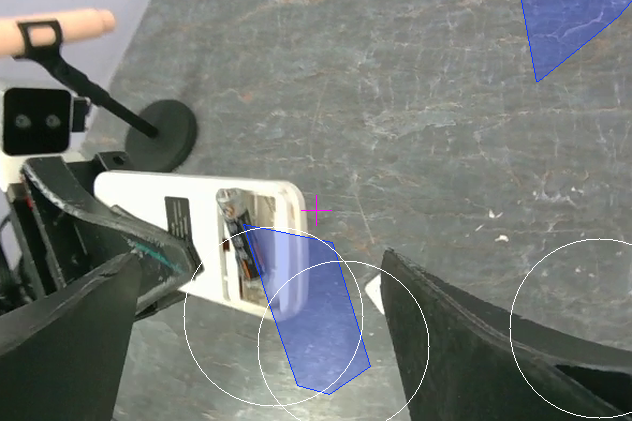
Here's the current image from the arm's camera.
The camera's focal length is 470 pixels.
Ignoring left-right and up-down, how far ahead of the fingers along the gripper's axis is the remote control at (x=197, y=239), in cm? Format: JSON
{"answer_cm": 3.5}
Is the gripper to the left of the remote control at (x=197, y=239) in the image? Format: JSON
{"answer": false}
